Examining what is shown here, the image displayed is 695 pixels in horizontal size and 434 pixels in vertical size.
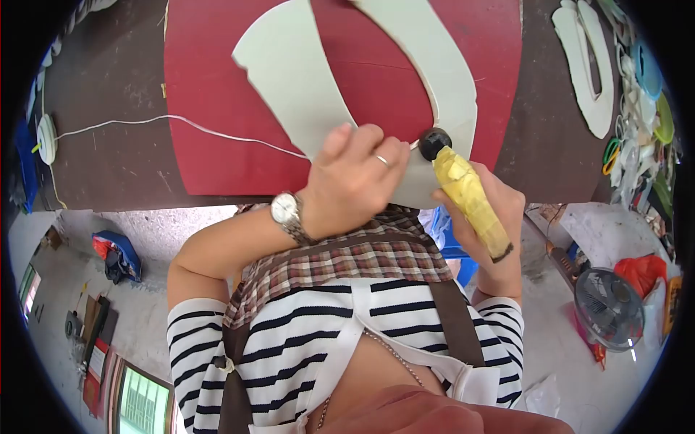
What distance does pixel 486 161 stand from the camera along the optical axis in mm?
237

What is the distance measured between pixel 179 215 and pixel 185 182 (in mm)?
1133

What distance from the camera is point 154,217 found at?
1.013 metres

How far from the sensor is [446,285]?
202mm

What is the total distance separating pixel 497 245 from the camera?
0.419 feet

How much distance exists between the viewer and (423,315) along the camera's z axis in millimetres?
184

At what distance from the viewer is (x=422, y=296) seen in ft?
0.633

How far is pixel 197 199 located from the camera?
0.853 ft

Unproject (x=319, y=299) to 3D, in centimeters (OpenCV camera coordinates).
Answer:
(-2.4, 7.1, 17.5)

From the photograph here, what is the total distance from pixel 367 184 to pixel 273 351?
0.157 m

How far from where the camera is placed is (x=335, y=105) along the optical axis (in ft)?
0.549

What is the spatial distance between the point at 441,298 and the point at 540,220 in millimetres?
1728

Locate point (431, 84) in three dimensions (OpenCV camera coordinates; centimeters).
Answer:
(8.1, -12.7, 18.2)

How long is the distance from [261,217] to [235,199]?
0.062 meters

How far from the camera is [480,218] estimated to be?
140 mm

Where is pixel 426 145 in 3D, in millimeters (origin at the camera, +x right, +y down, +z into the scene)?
(79, -70, 209)

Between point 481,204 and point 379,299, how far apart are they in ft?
0.397

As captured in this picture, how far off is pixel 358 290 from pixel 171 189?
0.285 meters
